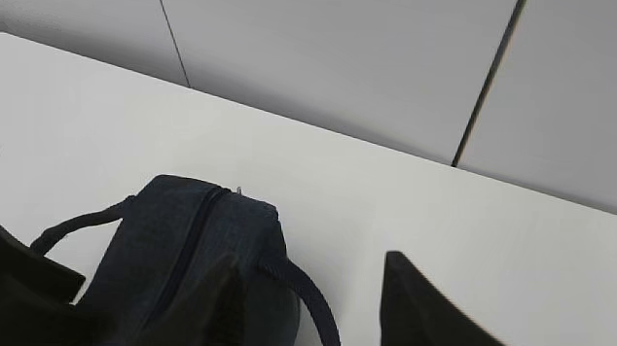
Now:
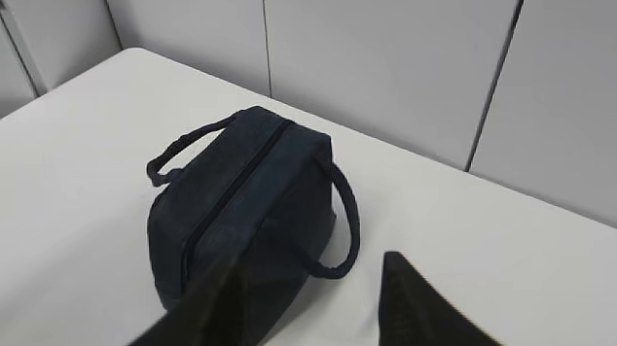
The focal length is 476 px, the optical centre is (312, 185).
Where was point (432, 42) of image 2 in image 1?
[402, 19]
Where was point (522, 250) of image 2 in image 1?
[541, 279]
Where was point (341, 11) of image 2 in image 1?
out of view
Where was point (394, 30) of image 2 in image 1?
[345, 4]
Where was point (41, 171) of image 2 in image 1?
out of view
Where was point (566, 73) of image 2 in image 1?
[603, 59]
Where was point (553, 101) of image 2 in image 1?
[578, 92]
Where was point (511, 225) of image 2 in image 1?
[523, 244]
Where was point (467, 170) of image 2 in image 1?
[455, 164]
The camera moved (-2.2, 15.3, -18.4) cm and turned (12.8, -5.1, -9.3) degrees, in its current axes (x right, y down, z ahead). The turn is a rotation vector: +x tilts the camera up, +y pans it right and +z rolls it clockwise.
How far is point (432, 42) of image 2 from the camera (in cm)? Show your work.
Match in image 1: (402, 19)
Lens distortion: small
Without the rotation = (402, 19) rotated by (-12.8, 5.1, 9.3) degrees = (458, 148)
Parallax in y = 148 − 42 = 106 px
Pixels from centre = 148 − 185 = -37 px
Depth = (focal length × move down − pixels from centre × move ahead) / parallax = (476 × 15.3 − (-37) × (-18.4)) / 106 = (7282.8 − 680.8) / 106 = 6602 / 106 = 62.3 cm
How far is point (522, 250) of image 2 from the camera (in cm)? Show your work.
Match in image 1: (541, 279)
Lens distortion: small
Without the rotation = (541, 279) rotated by (-12.8, 5.1, 9.3) degrees = (588, 450)
Parallax in y = 450 − 250 = 200 px
Pixels from centre = 450 − 185 = 265 px
Depth = (focal length × move down − pixels from centre × move ahead) / parallax = (476 × 15.3 − 265 × (-18.4)) / 200 = (7282.8 − (-4876)) / 200 = 12158.8 / 200 = 60.8 cm
